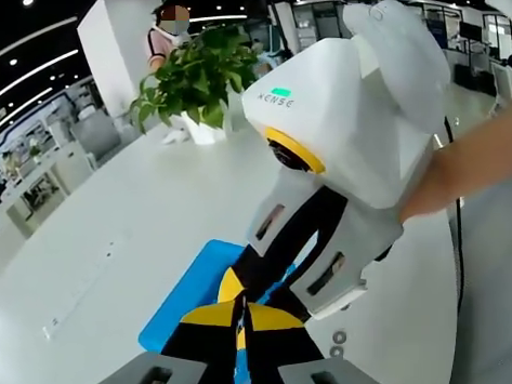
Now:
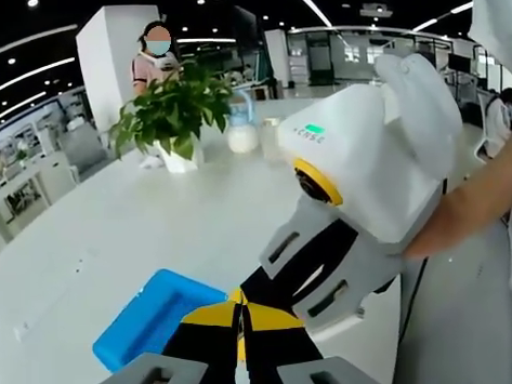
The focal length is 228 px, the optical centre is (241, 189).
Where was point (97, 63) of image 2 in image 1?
[103, 51]
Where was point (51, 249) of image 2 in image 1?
[76, 236]
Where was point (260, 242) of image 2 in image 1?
hidden
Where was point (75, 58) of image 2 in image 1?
[79, 50]
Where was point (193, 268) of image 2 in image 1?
[240, 238]
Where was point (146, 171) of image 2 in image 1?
[171, 146]
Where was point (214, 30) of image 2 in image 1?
[218, 8]
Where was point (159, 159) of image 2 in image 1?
[184, 132]
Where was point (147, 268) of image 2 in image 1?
[189, 245]
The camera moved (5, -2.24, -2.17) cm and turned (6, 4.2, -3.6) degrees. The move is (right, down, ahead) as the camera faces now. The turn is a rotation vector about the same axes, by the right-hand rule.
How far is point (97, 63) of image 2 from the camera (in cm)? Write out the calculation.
Same point in image 1: (103, 51)
Lens distortion: too large to triangulate
Depth by eye ~ 222.0 cm
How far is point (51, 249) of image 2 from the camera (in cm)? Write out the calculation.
Same point in image 1: (76, 236)
Lens distortion: too large to triangulate
Depth by eye ~ 47.4 cm
